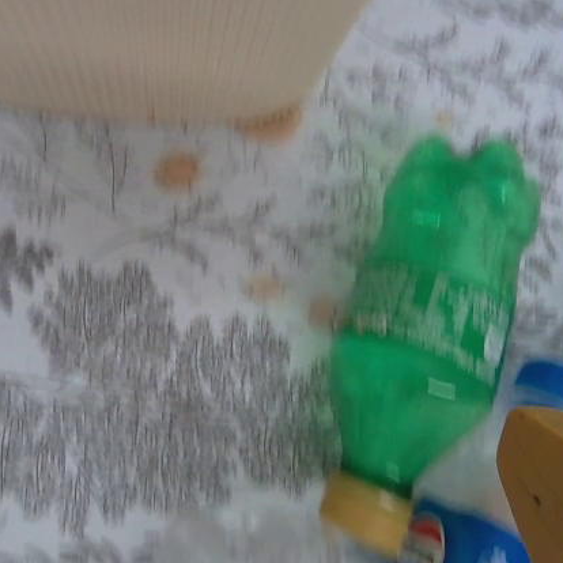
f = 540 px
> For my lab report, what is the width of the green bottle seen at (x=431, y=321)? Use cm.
5.5 cm
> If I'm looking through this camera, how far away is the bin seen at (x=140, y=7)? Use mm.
175 mm
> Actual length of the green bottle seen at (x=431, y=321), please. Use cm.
15.6 cm
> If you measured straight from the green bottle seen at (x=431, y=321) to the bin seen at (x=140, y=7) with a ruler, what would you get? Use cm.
14.3 cm
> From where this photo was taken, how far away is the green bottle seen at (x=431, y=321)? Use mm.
182 mm
